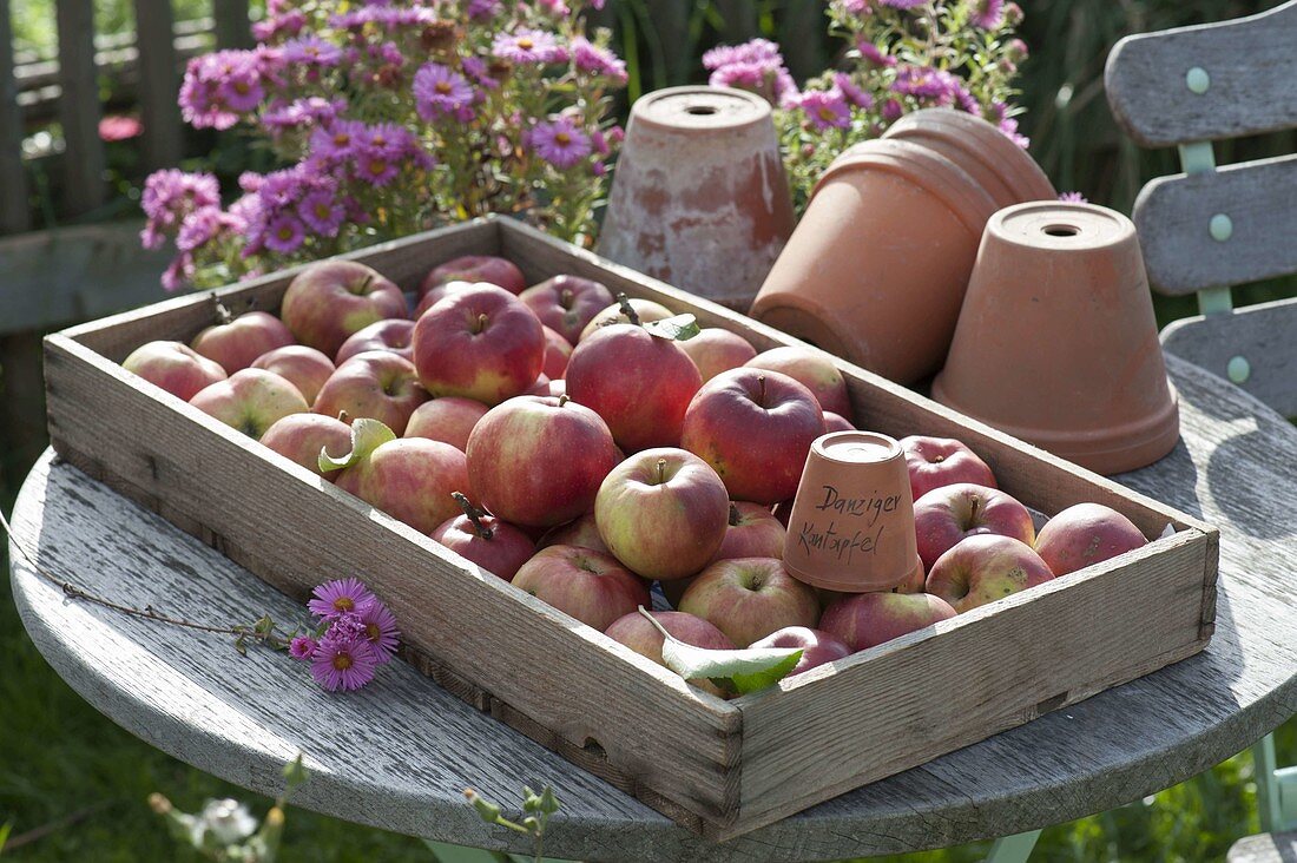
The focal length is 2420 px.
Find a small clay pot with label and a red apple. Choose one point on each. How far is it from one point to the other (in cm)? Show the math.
Small clay pot with label: at (854, 515), depth ≈ 105.8 cm
Red apple: at (539, 459), depth ≈ 111.6 cm
Difference in the image plane ≈ 14.2 cm
Depth difference = 111.6 − 105.8 = 5.8 cm
Distance = √(difference in the image plane² + depth difference²) = √(14.2² + 5.8²) = 15.3 cm
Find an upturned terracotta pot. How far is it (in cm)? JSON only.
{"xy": [896, 242], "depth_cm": 135.2}
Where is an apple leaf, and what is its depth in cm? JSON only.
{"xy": [726, 661], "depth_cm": 96.7}
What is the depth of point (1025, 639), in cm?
105.0
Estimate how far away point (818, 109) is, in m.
1.519
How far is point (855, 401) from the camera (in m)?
1.273
